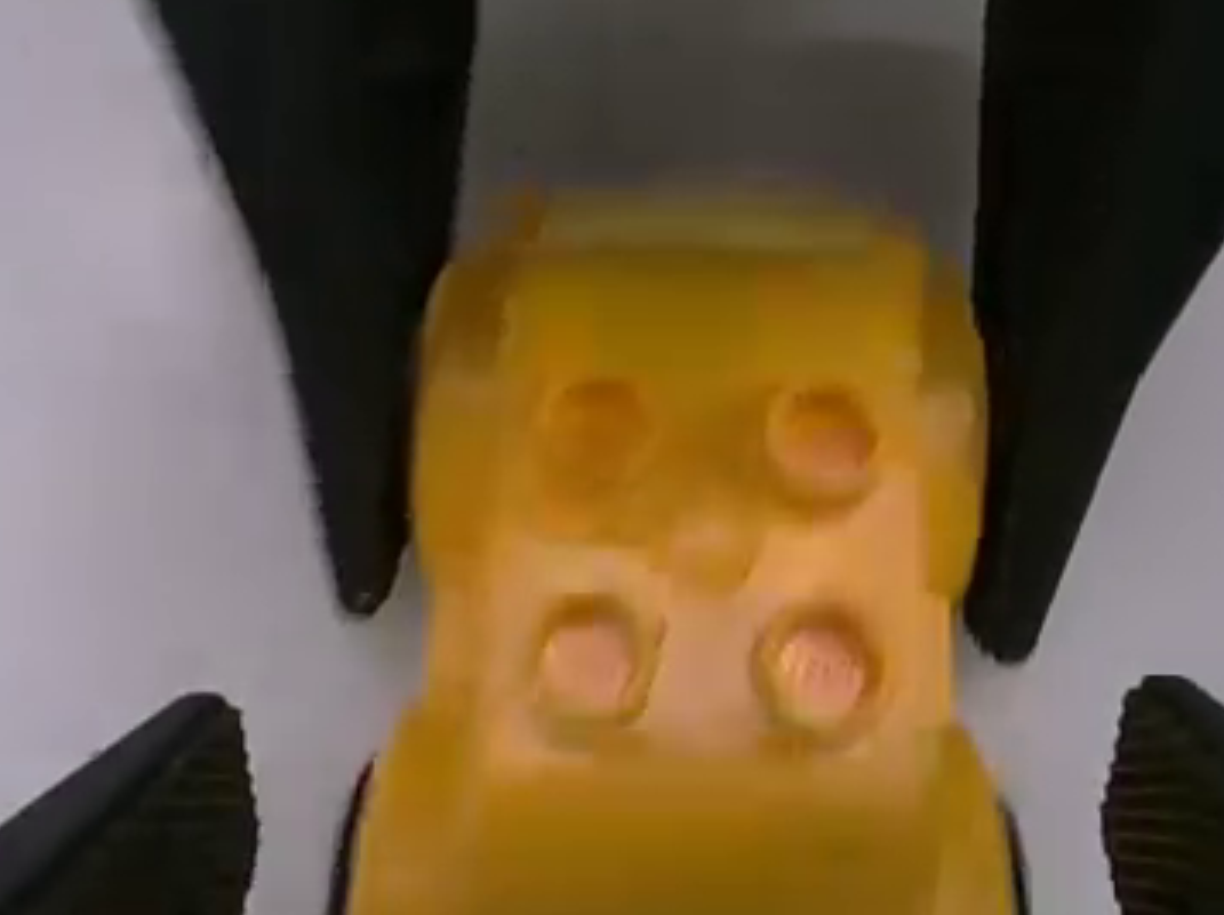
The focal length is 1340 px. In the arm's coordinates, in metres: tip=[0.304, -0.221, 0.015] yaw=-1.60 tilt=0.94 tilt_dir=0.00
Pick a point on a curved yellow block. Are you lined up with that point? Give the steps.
Curved yellow block: at (684, 837)
Going straight down, the gripper lands at: (684, 762)
Gap right in the image ≈ 0.000 m
Gap up in the image ≈ -0.006 m
Image right, in the arm's axes = (cos(yaw), sin(yaw)) = (cos(-1.60), sin(-1.60)) = (-0.029, -1.000)
Image up, in the arm's axes = (-sin(yaw), cos(yaw)) = (1.000, -0.029)
Move = gap right * image right + gap up * image up = 0.000 * (-0.029, -1.000) + (-0.006) * (1.000, -0.029) = (-0.006, 0.000) m
Target = tip + move = (0.304, -0.221) + (-0.006, 0.000) = (0.298, -0.221) m
Length of the move = sqrt((-0.006)^2 + 0.000^2) = 0.006 m
Lined up (within 0.02 m)? 0.006 < 0.02, so yes
